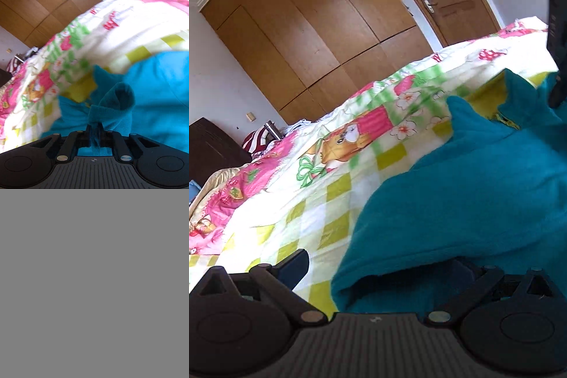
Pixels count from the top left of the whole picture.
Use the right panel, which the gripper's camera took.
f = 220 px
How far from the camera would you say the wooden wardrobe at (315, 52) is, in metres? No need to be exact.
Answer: Its depth is about 1.66 metres.
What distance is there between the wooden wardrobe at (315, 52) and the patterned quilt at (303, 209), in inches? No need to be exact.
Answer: It comes to 74 inches.
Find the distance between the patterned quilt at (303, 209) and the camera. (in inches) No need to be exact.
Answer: Around 16 inches.
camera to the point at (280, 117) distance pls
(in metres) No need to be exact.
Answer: 2.02 metres, roughly.
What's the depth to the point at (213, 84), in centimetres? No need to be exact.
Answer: Somewhere near 124 centimetres.
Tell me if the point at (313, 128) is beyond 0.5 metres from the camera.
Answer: Yes.
